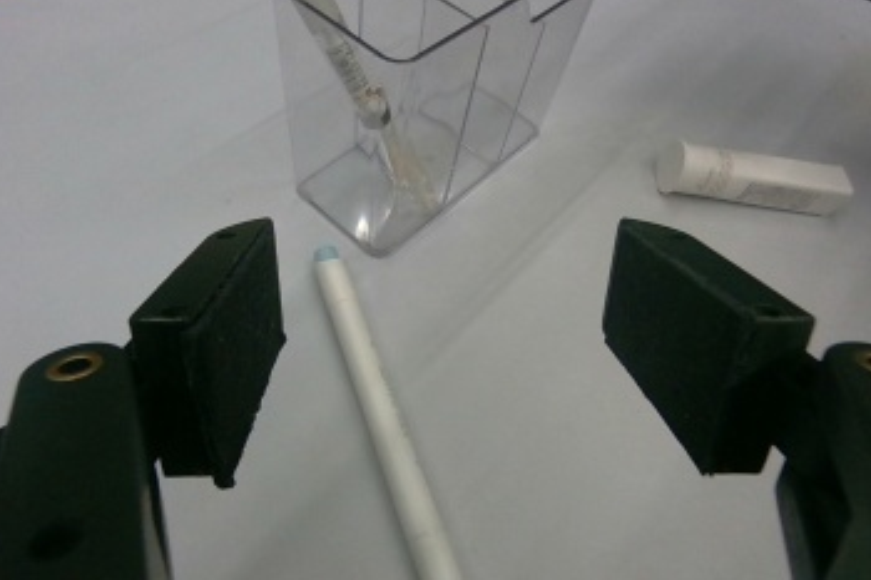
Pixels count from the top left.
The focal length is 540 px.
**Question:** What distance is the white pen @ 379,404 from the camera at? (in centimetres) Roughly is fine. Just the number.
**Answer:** 20

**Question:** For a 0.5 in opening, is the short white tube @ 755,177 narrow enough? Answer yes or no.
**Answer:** no

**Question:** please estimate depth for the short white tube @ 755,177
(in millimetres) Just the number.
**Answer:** 261

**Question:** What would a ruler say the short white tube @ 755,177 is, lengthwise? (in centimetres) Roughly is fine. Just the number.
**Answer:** 9

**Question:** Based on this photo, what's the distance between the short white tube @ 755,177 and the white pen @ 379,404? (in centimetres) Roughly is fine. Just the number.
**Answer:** 21

